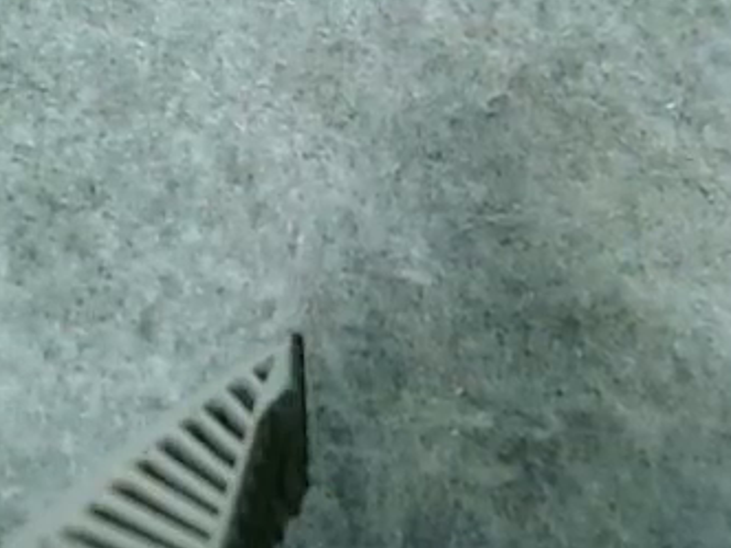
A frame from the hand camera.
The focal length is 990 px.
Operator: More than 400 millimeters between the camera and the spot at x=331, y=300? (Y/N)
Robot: N
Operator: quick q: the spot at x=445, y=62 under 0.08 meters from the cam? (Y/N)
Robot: N
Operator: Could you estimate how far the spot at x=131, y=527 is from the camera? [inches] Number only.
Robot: 3.5
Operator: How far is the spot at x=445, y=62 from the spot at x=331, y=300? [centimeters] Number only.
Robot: 5.3
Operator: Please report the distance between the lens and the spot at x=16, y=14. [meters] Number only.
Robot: 0.174
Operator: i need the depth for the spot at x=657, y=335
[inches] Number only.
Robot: 7.2
